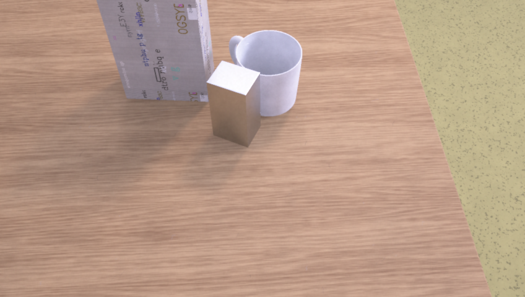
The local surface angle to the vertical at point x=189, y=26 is 0 degrees.
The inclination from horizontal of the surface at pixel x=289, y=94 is 86 degrees.
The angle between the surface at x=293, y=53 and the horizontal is 87 degrees.
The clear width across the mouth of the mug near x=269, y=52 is 7 cm.
